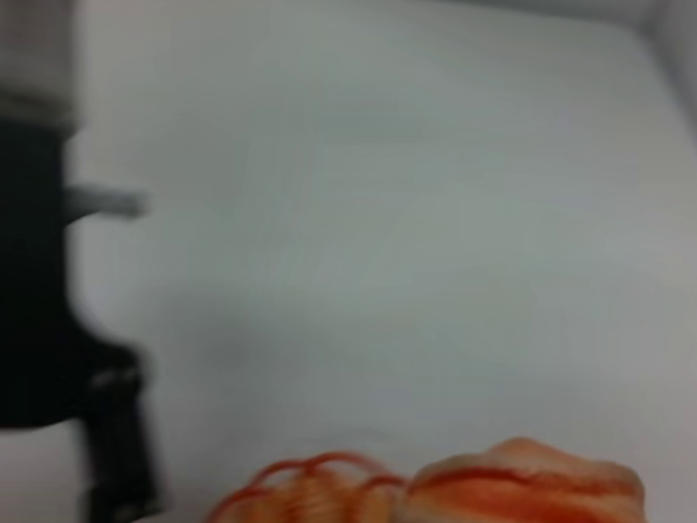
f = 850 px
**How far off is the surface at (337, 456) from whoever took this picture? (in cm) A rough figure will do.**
39 cm

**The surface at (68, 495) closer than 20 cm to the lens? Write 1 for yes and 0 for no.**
0

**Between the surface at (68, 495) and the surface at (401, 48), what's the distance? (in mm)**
422 mm

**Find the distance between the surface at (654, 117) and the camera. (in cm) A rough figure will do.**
64 cm

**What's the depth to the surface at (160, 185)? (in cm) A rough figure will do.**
50 cm

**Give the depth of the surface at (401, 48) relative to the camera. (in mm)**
649 mm

